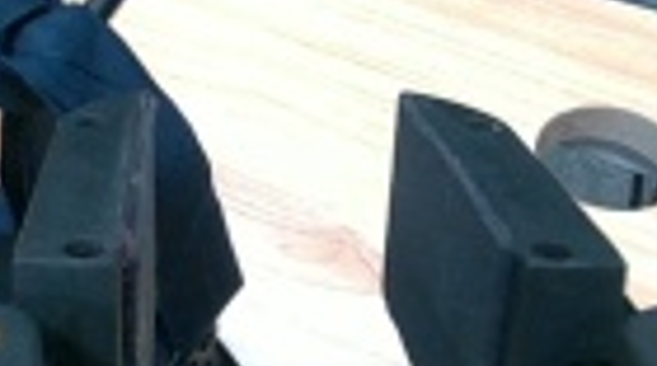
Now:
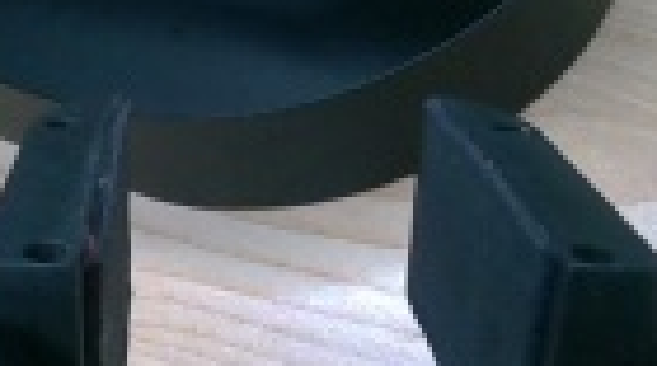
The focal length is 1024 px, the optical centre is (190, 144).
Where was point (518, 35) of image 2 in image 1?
out of view
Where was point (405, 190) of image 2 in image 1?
out of view
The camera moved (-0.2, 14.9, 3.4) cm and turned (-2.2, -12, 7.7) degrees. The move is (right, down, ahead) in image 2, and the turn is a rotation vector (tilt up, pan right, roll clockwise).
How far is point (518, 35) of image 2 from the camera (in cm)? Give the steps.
Match in image 1: out of view, so can't triangulate
Depth by eye: about 18.7 cm
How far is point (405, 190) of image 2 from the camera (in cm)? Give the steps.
Match in image 1: out of view, so can't triangulate
Depth by eye: about 20.1 cm
